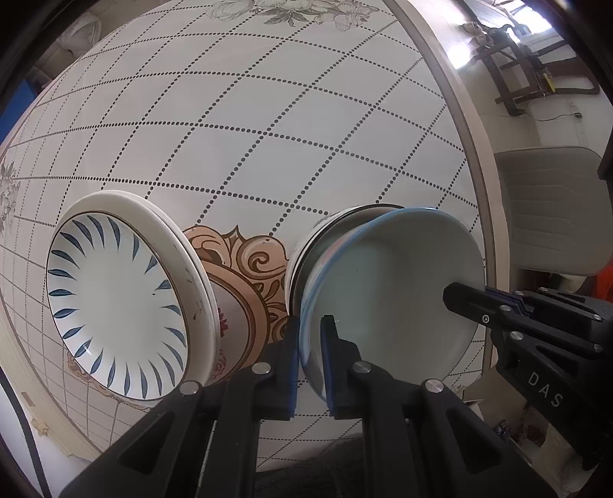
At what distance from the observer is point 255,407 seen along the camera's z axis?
62 millimetres

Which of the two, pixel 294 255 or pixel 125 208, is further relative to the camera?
pixel 294 255

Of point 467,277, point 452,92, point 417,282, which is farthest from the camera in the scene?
point 452,92

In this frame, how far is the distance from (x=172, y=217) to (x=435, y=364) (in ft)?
0.758

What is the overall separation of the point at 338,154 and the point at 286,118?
5.4cm

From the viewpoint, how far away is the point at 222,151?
169mm

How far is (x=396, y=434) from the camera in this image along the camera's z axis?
0.150 ft

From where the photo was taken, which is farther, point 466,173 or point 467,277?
point 466,173

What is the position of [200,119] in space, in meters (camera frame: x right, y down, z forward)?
(-0.091, -0.120, 0.159)

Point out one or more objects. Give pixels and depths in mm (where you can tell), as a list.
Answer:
- grey chair (552, 207)
- round table (267, 134): 172 mm
- blue-rimmed white bowl (390, 290): 152 mm
- brown ornament (245, 268): 191 mm

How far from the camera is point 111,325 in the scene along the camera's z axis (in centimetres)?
16.1

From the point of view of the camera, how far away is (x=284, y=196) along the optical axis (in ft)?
0.606

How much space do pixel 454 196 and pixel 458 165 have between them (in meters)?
0.036

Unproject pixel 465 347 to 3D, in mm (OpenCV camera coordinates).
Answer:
(103, 57, 121)

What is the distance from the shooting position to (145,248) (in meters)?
0.145

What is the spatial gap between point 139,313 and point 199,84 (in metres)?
0.210

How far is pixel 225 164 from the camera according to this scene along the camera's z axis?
0.172m

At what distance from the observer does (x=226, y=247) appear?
0.608 feet
